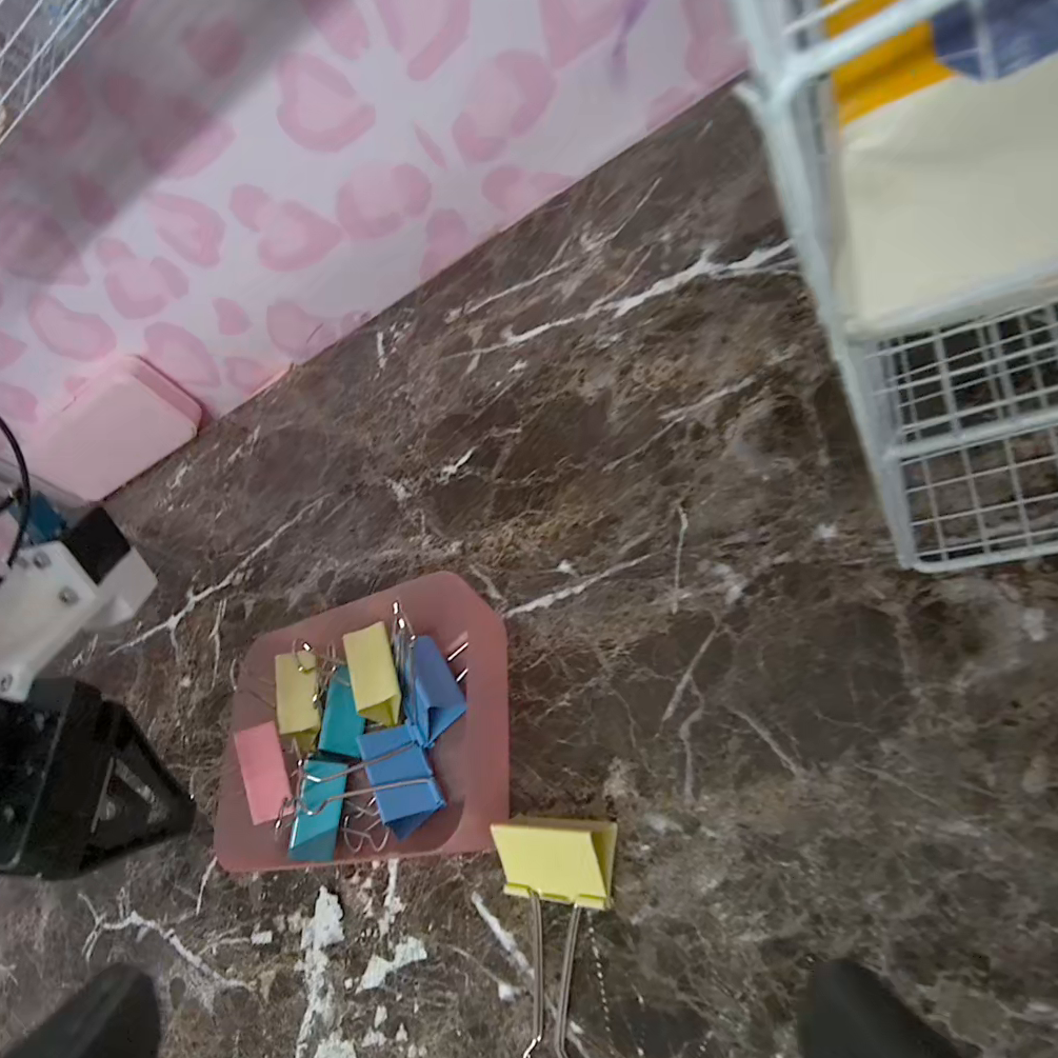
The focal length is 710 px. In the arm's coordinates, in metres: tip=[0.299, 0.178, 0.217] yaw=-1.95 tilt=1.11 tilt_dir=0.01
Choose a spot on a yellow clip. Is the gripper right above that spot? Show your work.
Yellow clip: at (557, 856)
Where the gripper would land: (844, 1024)
Gap right in the image ≈ -0.095 m
Gap up in the image ≈ 0.057 m
Image right, in the arm's axes = (cos(yaw), sin(yaw)) = (cos(-1.95), sin(-1.95)) = (-0.370, -0.929)
Image up, in the arm's axes = (-sin(yaw), cos(yaw)) = (0.929, -0.370)
Move = gap right × image right + gap up × image up = -0.095 × (-0.370, -0.929) + 0.057 × (0.929, -0.370) = (0.088, 0.067) m
Goal = tip + move = (0.299, 0.178) + (0.088, 0.067) = (0.387, 0.245) m
Distance to move = √(0.088² + 0.067²) = 0.111 m
Lined up (within 0.02 m)? 0.111 ≥ 0.02, so no
